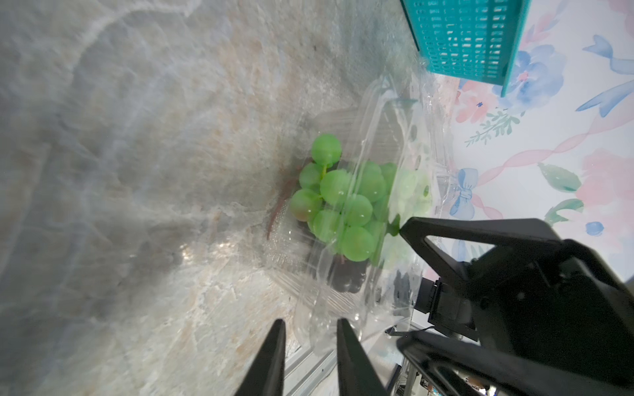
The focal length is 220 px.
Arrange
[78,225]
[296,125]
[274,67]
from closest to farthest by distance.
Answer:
[78,225], [274,67], [296,125]

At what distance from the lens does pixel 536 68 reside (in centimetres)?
55.5

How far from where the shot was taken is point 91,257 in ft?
0.261

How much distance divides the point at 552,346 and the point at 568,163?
673 mm

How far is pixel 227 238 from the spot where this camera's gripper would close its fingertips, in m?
0.063

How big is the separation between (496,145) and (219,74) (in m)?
0.748

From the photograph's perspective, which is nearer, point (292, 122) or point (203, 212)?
point (203, 212)

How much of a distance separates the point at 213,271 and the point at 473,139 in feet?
2.483

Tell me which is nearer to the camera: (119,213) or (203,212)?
(119,213)

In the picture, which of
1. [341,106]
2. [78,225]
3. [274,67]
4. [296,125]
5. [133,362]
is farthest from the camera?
[341,106]

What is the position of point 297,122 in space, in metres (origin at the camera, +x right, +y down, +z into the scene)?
(-0.010, -0.049, 0.147)

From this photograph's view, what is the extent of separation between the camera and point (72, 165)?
2.81 inches

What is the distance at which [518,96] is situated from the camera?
57.6cm

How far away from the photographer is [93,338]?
84mm

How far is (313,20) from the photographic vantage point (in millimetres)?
140

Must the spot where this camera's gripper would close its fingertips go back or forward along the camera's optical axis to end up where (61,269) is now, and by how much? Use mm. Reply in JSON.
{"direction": "back", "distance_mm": 21}

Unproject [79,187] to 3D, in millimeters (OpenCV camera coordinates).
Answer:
(-78, -5, 74)

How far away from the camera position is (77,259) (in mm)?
76

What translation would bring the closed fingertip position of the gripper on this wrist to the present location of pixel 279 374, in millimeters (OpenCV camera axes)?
(-11, 3, -22)

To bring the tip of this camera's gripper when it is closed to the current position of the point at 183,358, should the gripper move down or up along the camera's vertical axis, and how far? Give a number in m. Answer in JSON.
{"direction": "down", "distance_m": 0.026}

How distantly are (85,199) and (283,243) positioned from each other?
0.102m

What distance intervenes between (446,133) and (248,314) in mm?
609

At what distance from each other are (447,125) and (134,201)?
646 mm

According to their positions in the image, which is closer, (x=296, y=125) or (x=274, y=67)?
(x=274, y=67)

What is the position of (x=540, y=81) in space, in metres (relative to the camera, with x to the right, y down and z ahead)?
(0.568, -0.282, 0.552)

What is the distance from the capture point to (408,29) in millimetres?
259

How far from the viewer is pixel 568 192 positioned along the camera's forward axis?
0.527m
